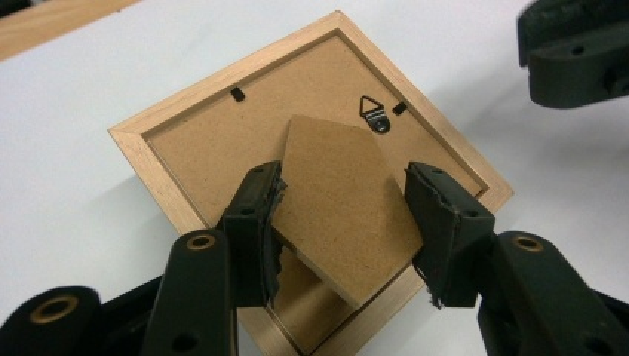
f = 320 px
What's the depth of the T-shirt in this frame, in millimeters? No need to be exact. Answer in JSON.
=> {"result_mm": null}
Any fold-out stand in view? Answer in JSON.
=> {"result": true}
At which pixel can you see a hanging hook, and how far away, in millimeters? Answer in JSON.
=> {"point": [376, 114], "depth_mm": 142}
